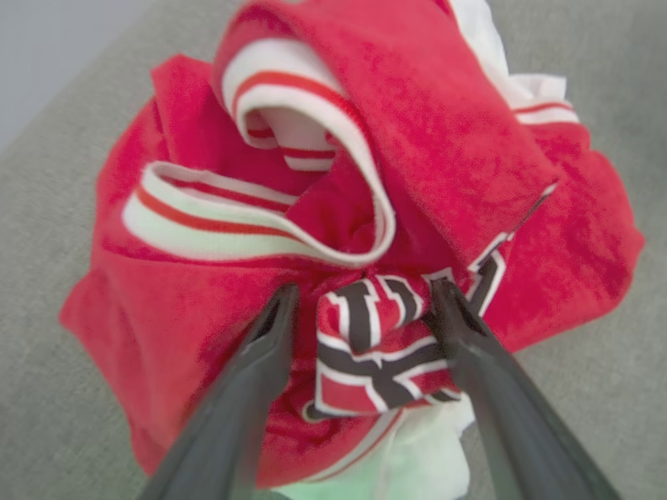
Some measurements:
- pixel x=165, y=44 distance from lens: 207 millimeters
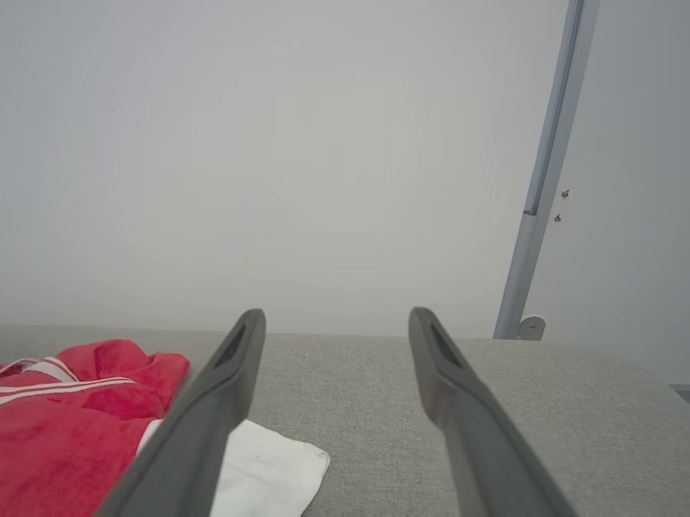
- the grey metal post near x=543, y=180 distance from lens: 501 millimeters
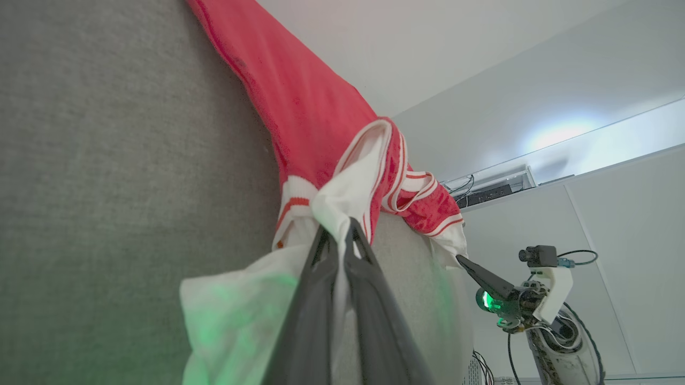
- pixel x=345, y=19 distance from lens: 455 millimeters
